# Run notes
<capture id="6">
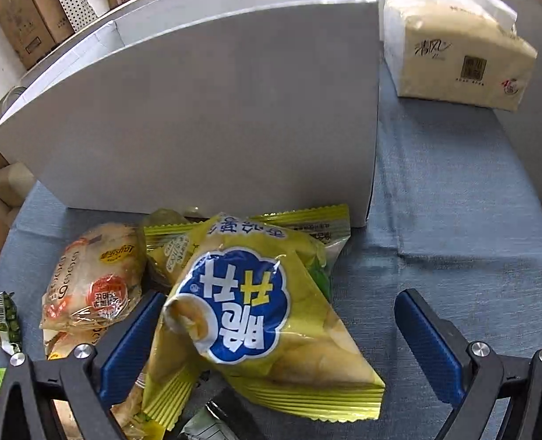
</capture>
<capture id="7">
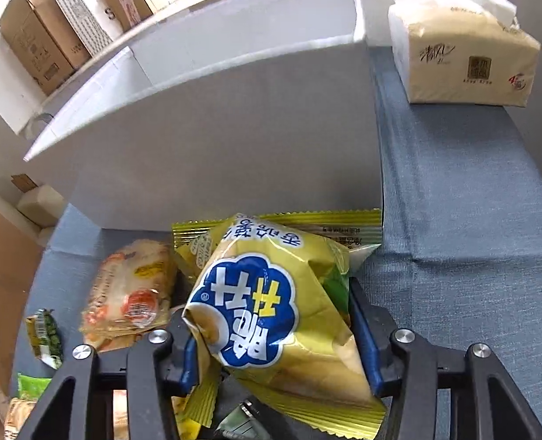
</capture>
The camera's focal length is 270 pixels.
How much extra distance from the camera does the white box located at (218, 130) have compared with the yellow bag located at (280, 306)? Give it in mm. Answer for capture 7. It's 22 mm deeper.
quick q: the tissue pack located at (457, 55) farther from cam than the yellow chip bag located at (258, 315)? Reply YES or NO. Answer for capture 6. YES.
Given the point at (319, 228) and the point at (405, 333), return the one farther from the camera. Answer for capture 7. the point at (319, 228)
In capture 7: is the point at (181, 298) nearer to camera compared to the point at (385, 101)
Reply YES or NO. YES.
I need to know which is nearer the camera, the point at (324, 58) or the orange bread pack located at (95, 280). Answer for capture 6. The point at (324, 58), I think.
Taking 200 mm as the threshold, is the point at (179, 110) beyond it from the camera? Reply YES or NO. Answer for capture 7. NO.
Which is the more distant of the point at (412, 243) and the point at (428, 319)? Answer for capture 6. Farther: the point at (412, 243)
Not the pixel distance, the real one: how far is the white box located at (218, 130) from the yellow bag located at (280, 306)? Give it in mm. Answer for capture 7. I get 73 mm.
